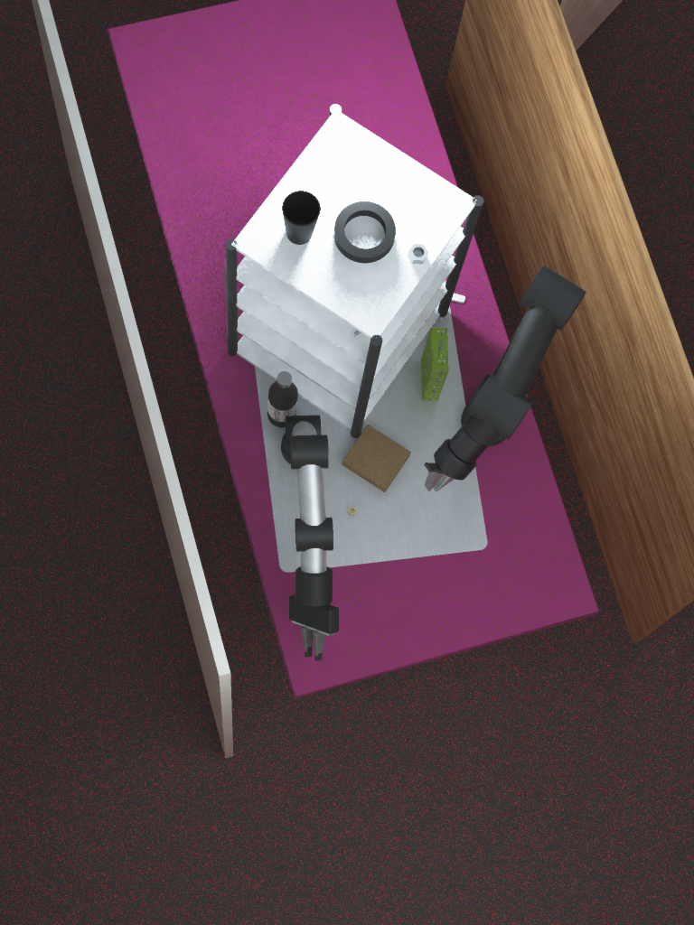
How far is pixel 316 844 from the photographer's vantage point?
3.914 meters

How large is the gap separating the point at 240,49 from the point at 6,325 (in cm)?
98.6

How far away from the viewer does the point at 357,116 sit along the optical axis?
12.182 feet

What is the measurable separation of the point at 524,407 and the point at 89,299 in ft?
5.371

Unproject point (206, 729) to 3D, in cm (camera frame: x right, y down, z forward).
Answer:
(-33.7, 64.1, 397.3)

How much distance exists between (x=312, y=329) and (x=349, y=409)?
16.42 inches

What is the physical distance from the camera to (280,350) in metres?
3.388

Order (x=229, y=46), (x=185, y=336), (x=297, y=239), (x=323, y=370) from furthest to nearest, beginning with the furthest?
(x=185, y=336)
(x=229, y=46)
(x=323, y=370)
(x=297, y=239)

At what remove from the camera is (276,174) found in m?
3.661

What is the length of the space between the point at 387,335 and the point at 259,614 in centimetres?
116.0

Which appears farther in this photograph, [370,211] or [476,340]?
[476,340]

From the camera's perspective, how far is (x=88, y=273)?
428.0 centimetres

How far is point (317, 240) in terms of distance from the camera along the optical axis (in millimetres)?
3012

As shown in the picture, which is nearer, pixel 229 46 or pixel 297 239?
pixel 297 239

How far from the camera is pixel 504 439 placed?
11.506 ft

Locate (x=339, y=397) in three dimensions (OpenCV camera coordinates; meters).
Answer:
(-0.016, -0.133, 3.367)

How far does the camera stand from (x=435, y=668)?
4049 mm
